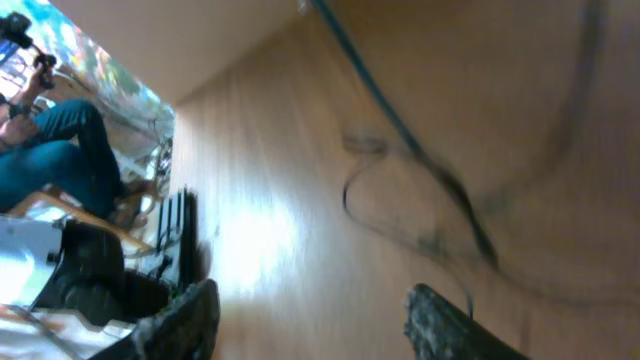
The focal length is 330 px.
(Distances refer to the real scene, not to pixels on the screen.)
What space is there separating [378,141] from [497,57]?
178 mm

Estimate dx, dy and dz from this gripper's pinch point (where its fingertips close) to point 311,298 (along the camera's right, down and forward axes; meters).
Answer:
(-0.006, 0.091, 0.248)

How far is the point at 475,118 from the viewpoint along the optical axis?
1.201ft

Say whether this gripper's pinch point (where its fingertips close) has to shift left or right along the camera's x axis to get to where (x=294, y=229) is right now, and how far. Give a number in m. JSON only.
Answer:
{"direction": "left", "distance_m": 0.028}

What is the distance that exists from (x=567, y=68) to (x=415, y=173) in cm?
19.6

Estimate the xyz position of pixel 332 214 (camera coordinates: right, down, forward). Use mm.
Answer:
(18, 43, 390)

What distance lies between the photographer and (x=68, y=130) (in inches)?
65.03

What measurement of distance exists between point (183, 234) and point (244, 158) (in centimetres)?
15.4

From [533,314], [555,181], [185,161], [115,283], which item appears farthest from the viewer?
[185,161]

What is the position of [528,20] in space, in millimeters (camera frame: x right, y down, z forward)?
(269, -201, 408)

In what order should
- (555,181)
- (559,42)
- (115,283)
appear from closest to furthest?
1. (555,181)
2. (115,283)
3. (559,42)

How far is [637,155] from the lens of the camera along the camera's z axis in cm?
27.0

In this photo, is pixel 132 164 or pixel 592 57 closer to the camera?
pixel 592 57

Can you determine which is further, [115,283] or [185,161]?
[185,161]

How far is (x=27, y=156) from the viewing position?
145.7cm

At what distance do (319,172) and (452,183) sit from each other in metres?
0.171

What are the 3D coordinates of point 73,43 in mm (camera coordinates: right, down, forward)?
(-1668, -927, 2199)

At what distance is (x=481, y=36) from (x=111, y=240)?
1.706 ft

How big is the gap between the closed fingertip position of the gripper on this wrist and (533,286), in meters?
0.240

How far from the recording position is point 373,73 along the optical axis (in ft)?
1.636

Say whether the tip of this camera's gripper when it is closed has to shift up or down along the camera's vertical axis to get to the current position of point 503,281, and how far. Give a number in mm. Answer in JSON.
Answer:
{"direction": "down", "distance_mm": 50}

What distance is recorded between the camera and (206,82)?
2.573 feet

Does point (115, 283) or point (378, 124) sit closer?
point (115, 283)

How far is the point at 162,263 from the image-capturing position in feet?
1.452

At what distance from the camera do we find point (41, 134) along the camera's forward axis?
62.53 inches

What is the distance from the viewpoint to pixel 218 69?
2.528ft

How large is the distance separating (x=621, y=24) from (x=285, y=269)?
45.2 centimetres
